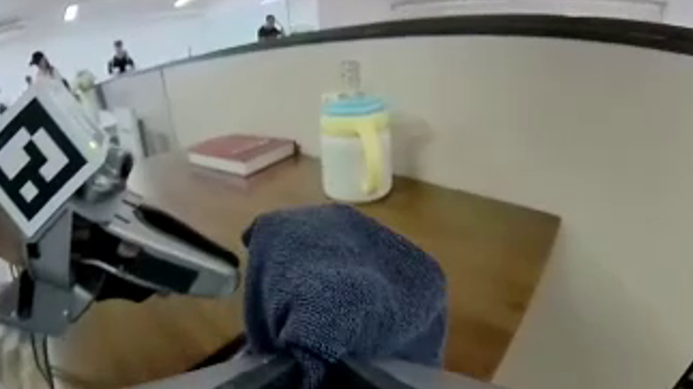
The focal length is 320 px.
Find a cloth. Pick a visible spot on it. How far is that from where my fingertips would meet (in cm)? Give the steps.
Where the fingertips would meet: pixel (300, 350), depth: about 10.7 cm
Cloth: pixel (337, 286), depth: about 10.5 cm
Forward = object depth - fingertip depth = 10.5 - 10.7 = -0.2 cm
Right of the fingertips: about 1.3 cm
Down from the fingertips: about -2.4 cm
Total distance = sqrt(forward^2 + right^2 + down^2) = sqrt((-0.2)^2 + 1.3^2 + (-2.4)^2) = 2.7 cm
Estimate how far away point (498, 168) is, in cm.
46.8
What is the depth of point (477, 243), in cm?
38.8
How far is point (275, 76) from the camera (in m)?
0.778
